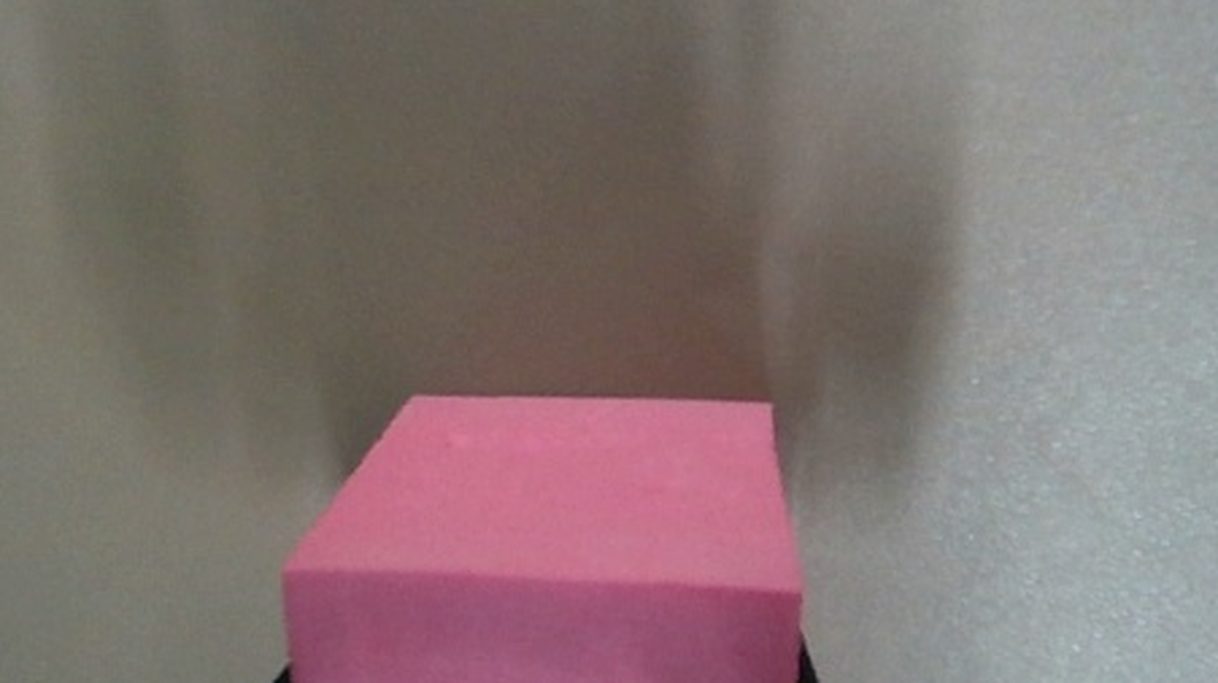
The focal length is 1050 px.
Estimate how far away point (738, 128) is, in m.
0.156
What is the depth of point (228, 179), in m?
0.175
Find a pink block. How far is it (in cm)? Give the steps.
Position in the image: (544, 597)
Edges: (293, 666), (795, 666)
Size in the image = 795 - 293 = 502 px
Physical size ≈ 5.8 cm
Depth = focal length × physical size / size in the image = 1050 × 5.8 / 502 = 12.1 cm
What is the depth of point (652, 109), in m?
0.157
